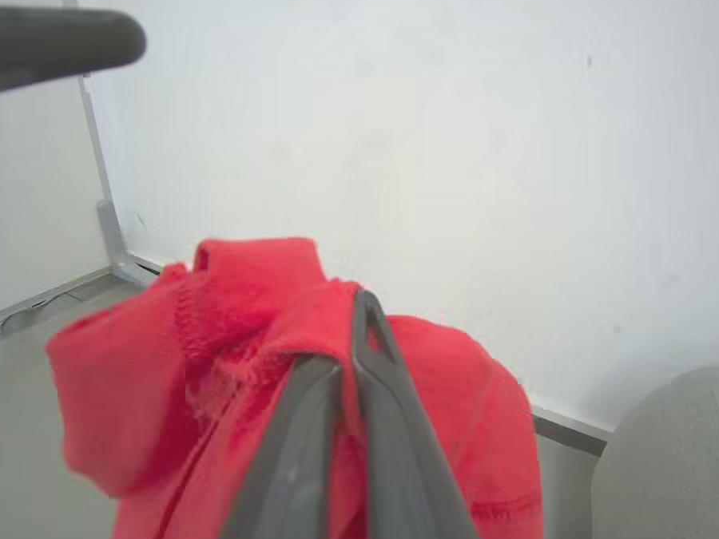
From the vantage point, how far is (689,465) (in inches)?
13.41

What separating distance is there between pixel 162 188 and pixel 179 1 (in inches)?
14.86

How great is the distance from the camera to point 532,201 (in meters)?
0.540

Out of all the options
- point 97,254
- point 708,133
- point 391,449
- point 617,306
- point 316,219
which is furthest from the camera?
point 97,254

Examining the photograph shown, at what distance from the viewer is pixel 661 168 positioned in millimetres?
455

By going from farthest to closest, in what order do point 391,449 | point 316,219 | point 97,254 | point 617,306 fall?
point 97,254
point 316,219
point 617,306
point 391,449

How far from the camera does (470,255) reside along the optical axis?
0.610 meters

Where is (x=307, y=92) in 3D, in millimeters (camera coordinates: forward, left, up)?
(648, 84, 288)

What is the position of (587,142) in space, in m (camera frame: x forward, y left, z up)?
(0.485, -0.285, 0.159)

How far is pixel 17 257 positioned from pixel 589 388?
1046 millimetres

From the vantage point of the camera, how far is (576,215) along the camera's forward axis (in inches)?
20.43

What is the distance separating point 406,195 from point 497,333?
27.1 cm

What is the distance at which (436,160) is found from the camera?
58.6 cm

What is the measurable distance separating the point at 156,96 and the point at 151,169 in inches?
6.57

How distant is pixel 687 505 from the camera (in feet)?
1.043

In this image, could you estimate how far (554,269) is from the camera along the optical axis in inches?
21.93

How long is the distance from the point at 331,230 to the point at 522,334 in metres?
0.376

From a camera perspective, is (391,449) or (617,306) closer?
(391,449)

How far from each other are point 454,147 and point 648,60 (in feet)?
0.782

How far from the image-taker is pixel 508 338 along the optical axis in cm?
62.9

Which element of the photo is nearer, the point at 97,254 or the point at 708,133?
the point at 708,133

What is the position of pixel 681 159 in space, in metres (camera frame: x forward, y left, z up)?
(0.443, -0.375, 0.129)
